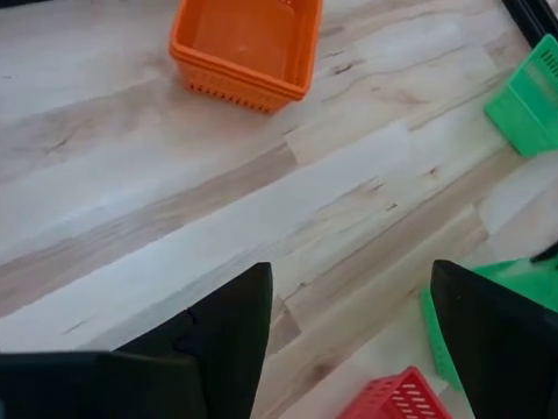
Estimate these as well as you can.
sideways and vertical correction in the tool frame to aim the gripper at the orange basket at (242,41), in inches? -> 3.4 in left, 3.5 in up
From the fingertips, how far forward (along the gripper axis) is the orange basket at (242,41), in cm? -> 31.1 cm
